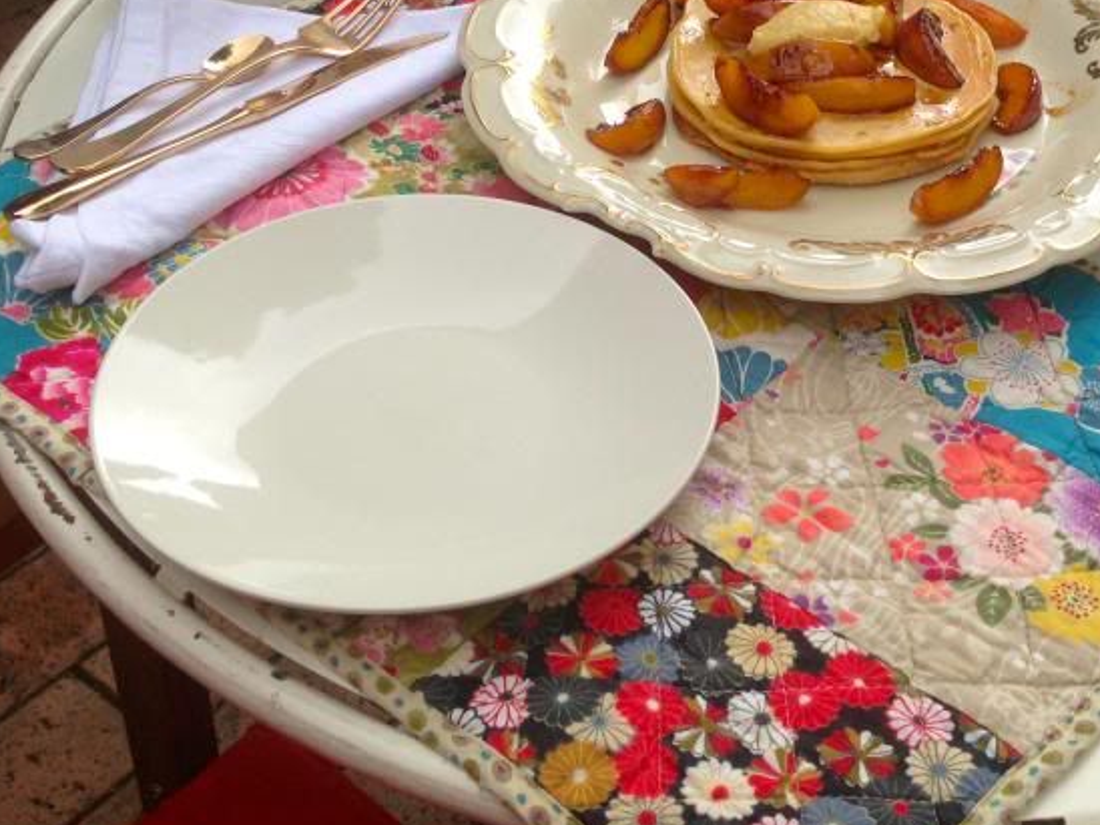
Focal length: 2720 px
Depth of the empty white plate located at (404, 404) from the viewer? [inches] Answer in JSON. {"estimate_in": 37.4}
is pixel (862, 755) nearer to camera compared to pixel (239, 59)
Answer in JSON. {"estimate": true}
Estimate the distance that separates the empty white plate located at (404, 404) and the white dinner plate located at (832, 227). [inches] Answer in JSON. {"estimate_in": 7.3}
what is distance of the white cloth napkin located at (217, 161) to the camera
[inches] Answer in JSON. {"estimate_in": 40.9}
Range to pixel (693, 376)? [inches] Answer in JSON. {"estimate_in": 37.1}
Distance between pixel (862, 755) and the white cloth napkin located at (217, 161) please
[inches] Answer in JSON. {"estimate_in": 13.9}
